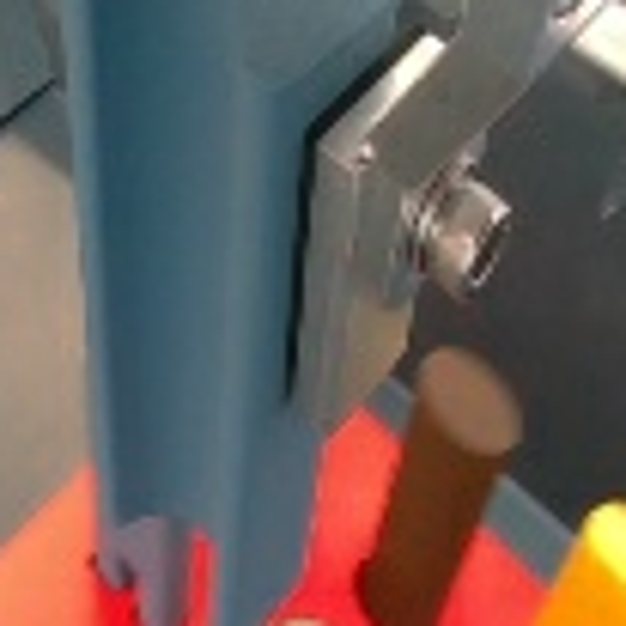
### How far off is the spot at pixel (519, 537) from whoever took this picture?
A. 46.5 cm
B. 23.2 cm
A

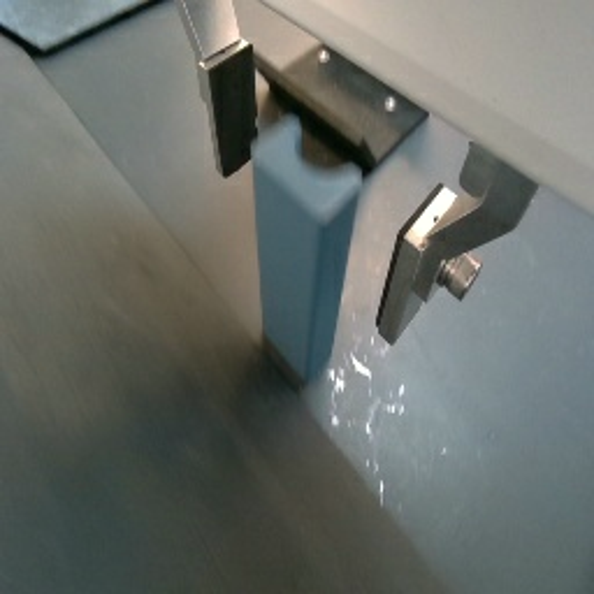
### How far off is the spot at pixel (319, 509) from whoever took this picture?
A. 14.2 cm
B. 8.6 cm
A

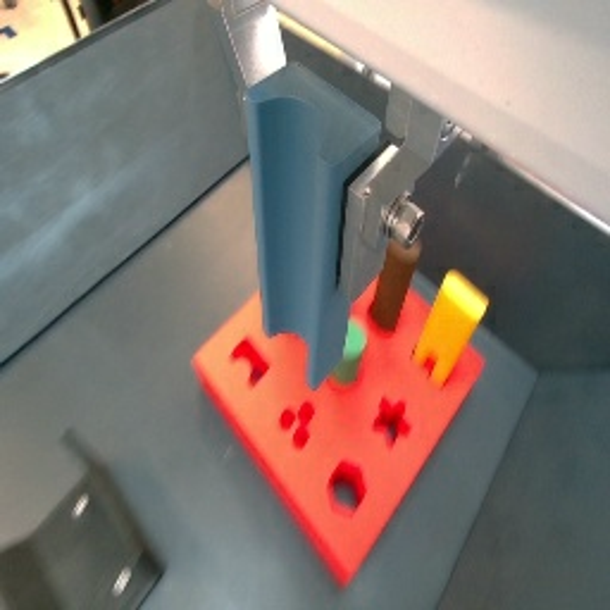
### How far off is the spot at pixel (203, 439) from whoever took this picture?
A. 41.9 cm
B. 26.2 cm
A

